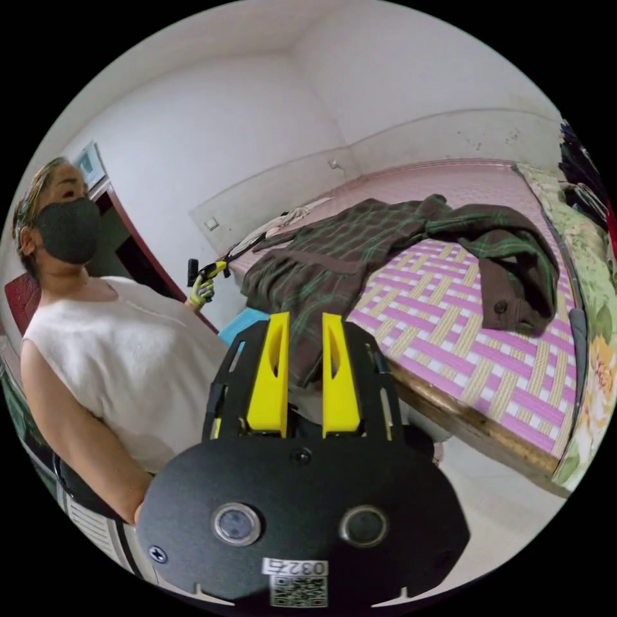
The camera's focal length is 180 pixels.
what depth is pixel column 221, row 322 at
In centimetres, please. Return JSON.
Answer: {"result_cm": 167.6}
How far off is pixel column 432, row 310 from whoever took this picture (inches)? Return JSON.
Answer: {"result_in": 7.5}
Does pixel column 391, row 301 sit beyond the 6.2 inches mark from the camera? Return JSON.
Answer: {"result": true}
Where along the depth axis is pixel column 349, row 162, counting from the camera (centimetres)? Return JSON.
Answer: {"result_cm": 170.1}
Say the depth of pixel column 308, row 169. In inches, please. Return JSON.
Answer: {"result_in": 60.8}
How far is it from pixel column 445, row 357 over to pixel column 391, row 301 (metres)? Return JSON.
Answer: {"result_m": 0.109}
